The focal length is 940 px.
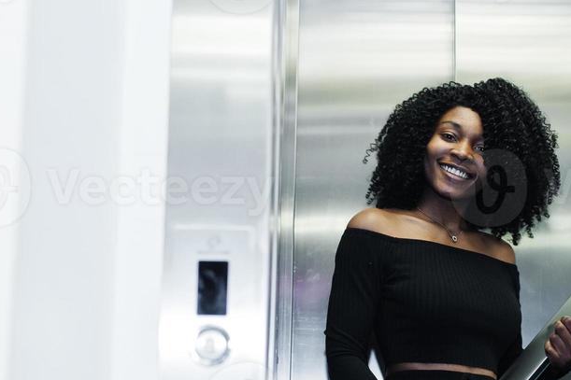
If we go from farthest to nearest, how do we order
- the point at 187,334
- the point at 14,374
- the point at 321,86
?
the point at 321,86
the point at 187,334
the point at 14,374

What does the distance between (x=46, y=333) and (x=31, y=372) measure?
0.07 metres

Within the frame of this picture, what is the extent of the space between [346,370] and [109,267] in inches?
28.8

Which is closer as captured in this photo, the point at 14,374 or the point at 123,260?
the point at 14,374

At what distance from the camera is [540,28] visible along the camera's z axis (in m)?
3.05

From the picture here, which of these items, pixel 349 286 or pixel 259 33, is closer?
pixel 259 33

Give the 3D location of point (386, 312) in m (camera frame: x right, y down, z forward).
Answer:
(0.24, 0.29, 2.19)

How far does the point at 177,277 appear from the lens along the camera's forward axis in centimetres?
148

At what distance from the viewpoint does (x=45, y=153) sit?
4.15 feet

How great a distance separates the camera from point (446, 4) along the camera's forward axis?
3.10 metres

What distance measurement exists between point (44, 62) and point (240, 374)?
0.55 m

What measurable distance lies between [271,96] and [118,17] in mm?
280

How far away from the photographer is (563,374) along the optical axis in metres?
2.44

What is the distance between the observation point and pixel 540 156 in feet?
9.19

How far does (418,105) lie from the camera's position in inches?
109

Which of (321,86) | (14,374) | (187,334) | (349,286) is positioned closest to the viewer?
(14,374)

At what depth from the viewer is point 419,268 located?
7.19 feet

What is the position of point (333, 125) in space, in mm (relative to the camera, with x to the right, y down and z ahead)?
(152, -204, 2997)

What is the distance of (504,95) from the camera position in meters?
2.81

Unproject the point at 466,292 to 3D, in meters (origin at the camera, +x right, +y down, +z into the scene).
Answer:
(0.43, 0.24, 2.20)

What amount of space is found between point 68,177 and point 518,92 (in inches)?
73.6

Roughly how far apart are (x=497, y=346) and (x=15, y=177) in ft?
4.71

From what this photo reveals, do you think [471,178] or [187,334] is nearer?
[187,334]
